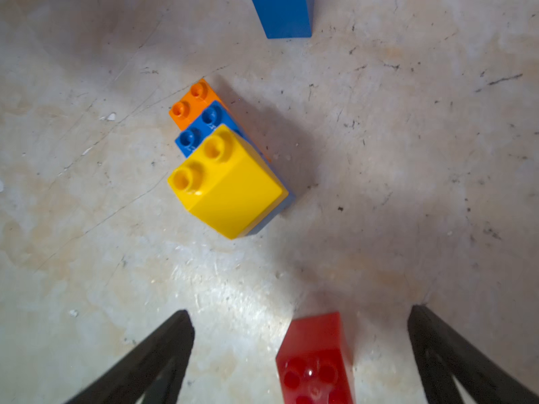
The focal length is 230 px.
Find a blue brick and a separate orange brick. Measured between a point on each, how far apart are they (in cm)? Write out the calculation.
Blue brick: at (286, 15), depth ~ 14.3 cm
Separate orange brick: at (200, 96), depth ~ 14.3 cm
Gap across the image ~ 7.2 cm
Depth gap = 14.3 - 14.3 = 0.0 cm
Total distance = sqrt(gap across the image**2 + depth gap**2) = sqrt(7.2**2 + 0.0**2) = 7.2 cm
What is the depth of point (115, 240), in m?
0.17
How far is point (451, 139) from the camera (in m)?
0.14
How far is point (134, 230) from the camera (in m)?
0.17
